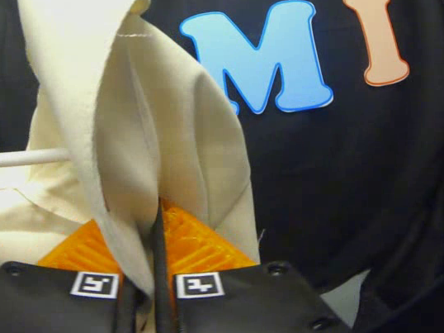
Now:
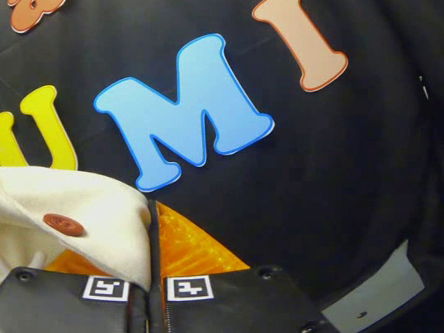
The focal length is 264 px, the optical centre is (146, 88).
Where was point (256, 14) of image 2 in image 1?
[346, 0]
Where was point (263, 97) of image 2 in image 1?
[331, 72]
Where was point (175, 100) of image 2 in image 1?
[256, 46]
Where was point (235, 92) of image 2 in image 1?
[310, 58]
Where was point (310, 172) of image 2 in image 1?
[342, 156]
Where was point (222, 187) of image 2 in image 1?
[265, 141]
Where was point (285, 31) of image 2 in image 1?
[367, 25]
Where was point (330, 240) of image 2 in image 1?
[327, 232]
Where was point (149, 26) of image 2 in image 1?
out of view
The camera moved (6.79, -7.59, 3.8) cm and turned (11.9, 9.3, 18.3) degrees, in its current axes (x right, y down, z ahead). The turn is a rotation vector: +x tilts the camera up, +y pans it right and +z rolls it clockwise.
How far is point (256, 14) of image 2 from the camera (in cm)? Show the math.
Same point in image 1: (346, 0)
Lens distortion: too large to triangulate
Depth ≈ 59.5 cm
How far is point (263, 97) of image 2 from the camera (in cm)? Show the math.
Same point in image 1: (331, 72)
Lens distortion: too large to triangulate
Depth ≈ 55.9 cm
